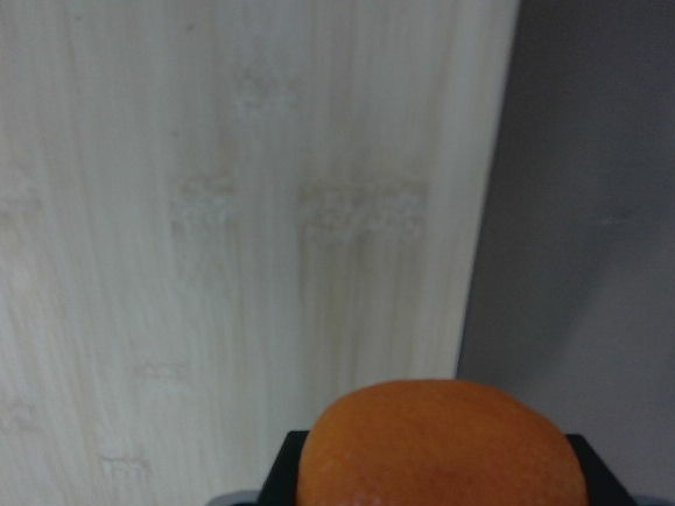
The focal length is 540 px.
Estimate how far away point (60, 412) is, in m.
0.198
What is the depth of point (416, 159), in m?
0.170
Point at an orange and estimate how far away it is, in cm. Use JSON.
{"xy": [421, 469], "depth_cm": 11.5}
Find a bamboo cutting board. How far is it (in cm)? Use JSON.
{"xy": [241, 181], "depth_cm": 16.9}
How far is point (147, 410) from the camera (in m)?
0.201
